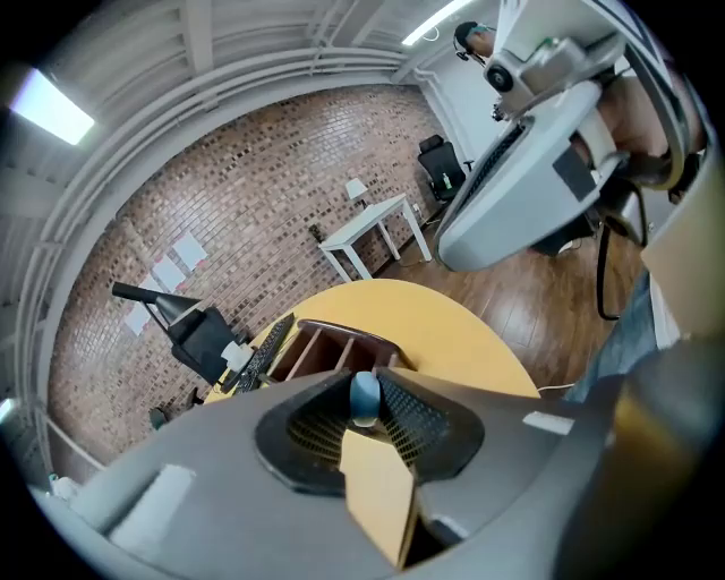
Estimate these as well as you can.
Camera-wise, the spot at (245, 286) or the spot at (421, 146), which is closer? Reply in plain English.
The spot at (245, 286) is closer.
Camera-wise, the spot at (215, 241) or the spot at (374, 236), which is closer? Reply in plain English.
The spot at (215, 241) is closer.
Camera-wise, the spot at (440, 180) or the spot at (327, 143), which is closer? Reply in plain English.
The spot at (327, 143) is closer.
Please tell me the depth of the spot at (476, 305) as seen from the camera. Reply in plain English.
It's about 1.12 metres away.
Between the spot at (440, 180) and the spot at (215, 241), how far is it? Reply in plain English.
approx 2.83 metres
